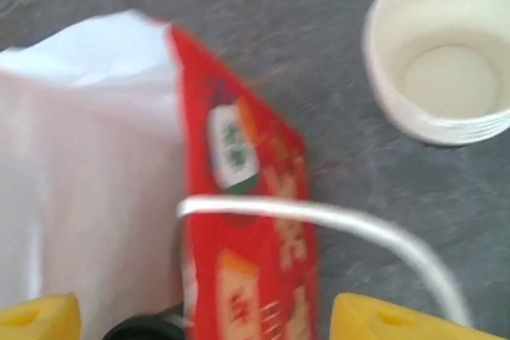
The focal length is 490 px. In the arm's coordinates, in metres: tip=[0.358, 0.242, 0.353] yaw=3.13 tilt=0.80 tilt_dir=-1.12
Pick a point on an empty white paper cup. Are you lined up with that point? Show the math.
Empty white paper cup: at (466, 45)
Going straight down, the gripper lands at: (380, 268)
Offset right in the image ≈ 0.073 m
Offset up in the image ≈ 0.145 m
Image right, in the arm's axes = (cos(yaw), sin(yaw)) = (cos(3.13), sin(3.13)) = (-1.000, 0.012)
Image up, in the arm's axes = (-sin(yaw), cos(yaw)) = (-0.012, -1.000)
Move = offset right × image right + offset up × image up = 0.073 × (-1.000, 0.012) + 0.145 × (-0.012, -1.000) = (-0.075, -0.144) m
Target = tip + move = (0.358, 0.242) + (-0.075, -0.144) = (0.283, 0.098) m
Length of the move = √((-0.075)² + (-0.144)²) = 0.162 m
Lined up (within 0.02 m)? 0.162 ≥ 0.02, so no
